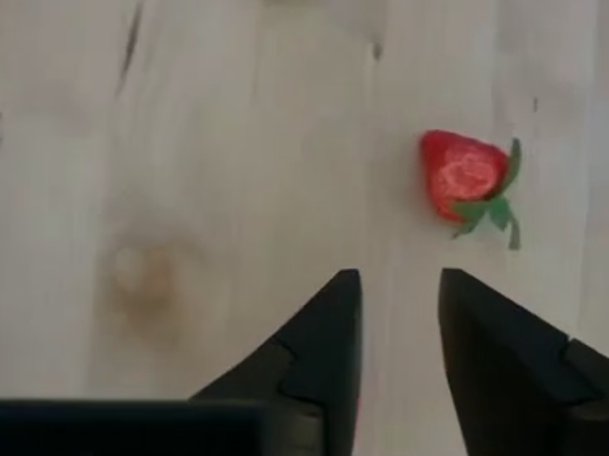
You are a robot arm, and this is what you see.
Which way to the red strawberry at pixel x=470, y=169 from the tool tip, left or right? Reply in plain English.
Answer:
To center on the red strawberry at pixel x=470, y=169, the arm must translate right.
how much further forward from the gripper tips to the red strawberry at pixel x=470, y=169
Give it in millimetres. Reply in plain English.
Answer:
The red strawberry at pixel x=470, y=169 lies ahead of the gripper tips, along the gripper axis, by 79 mm.
